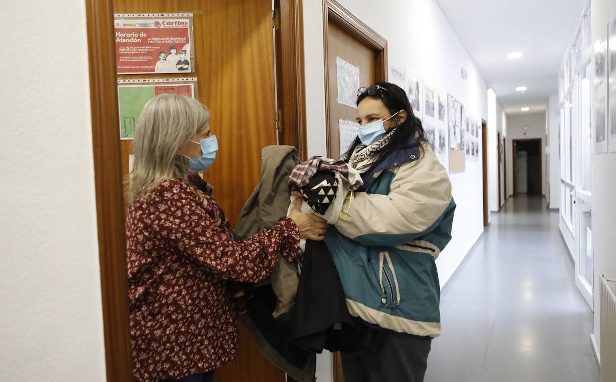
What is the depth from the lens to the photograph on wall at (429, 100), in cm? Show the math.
Edges: (429, 88), (430, 116)
True size across the line of sight ~ 28.1 cm
Apparent size = sqrt((430 - 429)**2 + (116 - 88)**2) = 28 px
Focal length ~ 420 px
Distance from the camera = focal length * true size / apparent size = 420 * 28.1 / 28 = 421.5 cm
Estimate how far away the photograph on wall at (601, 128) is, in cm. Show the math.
Edges: (600, 98), (600, 153)
True size across the line of sight ~ 35.3 cm
Apparent size = 153 - 98 = 55 px
Distance from the camera = focal length * true size / apparent size = 420 * 35.3 / 55 = 269.6 cm
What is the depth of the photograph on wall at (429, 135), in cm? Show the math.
Edges: (429, 124), (432, 146)
True size across the line of sight ~ 21.3 cm
Apparent size = sqrt((432 - 429)**2 + (146 - 124)**2) = 22 px
Distance from the camera = focal length * true size / apparent size = 420 * 21.3 / 22 = 406.6 cm
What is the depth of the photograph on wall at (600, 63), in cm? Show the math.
Edges: (600, 40), (600, 85)
True size across the line of sight ~ 28.6 cm
Apparent size = 85 - 40 = 45 px
Distance from the camera = focal length * true size / apparent size = 420 * 28.6 / 45 = 266.9 cm
